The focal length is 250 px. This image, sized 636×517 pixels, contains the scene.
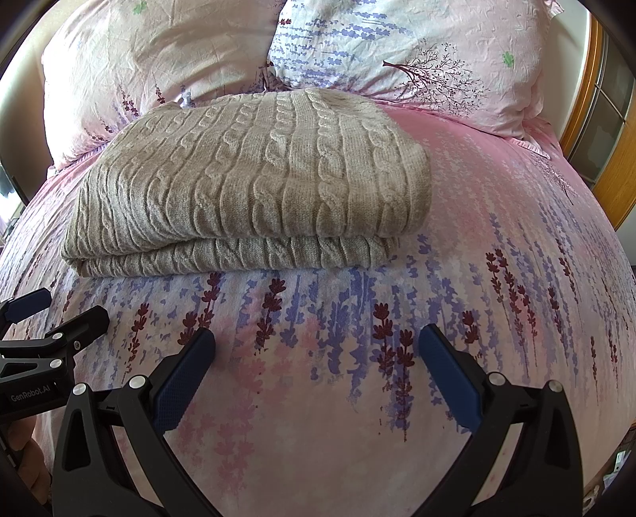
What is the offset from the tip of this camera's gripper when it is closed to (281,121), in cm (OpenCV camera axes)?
(-2.4, -12.3, 0.8)

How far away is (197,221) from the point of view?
9.8 cm

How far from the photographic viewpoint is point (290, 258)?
0.397 feet

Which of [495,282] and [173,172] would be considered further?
[495,282]

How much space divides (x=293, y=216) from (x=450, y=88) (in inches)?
11.46

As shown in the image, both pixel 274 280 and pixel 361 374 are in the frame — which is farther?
pixel 274 280

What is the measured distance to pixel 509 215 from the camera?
162mm

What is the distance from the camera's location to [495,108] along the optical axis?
0.720ft

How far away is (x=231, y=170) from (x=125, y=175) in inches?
2.53

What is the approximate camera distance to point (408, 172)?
0.317ft

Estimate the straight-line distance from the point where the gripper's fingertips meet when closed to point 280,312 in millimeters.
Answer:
25

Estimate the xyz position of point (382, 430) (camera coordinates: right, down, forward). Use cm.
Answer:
(2.8, 7.3, 8.3)

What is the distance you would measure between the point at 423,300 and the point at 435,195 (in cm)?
9.5

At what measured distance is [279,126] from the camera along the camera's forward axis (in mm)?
131

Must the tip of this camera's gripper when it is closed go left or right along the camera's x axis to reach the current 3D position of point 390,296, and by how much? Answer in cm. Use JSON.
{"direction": "right", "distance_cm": 3.6}

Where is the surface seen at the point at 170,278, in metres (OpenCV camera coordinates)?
(-0.087, 0.012, 0.127)

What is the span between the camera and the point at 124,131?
0.15m

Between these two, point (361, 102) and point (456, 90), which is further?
point (456, 90)

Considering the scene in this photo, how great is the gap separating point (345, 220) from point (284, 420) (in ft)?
0.29

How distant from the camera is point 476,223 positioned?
0.509ft

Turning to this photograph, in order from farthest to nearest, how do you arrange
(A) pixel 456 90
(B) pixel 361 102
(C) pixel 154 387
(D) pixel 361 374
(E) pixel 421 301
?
(A) pixel 456 90, (B) pixel 361 102, (E) pixel 421 301, (D) pixel 361 374, (C) pixel 154 387

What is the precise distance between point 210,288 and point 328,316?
0.214 ft

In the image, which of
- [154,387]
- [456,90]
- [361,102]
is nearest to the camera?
[154,387]

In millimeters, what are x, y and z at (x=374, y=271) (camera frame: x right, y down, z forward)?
(31, 7, 131)

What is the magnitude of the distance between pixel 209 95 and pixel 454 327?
1.196ft

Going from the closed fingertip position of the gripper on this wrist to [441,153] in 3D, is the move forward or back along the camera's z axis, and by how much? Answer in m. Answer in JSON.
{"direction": "forward", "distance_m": 0.085}

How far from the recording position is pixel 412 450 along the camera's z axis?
0.250ft
